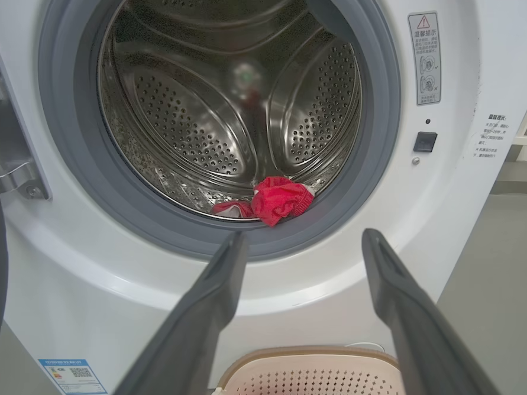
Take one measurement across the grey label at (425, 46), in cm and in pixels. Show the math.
True size ≈ 8.3 cm
Edges: (422, 13), (431, 104)
Size in pixels = √((431 − 422)² + (104 − 13)²) = 91 px
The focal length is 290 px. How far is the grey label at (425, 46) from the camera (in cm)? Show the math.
Depth = focal length × true size ÷ size in pixels = 290 × 8.3 ÷ 91 = 26.5 cm
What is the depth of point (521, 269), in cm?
90.6
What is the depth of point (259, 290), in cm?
40.2
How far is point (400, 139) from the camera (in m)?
0.314
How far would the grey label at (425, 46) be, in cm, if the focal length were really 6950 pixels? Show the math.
Depth = focal length × true size ÷ size in pixels = 6950 × 8.3 ÷ 91 = 633.9 cm
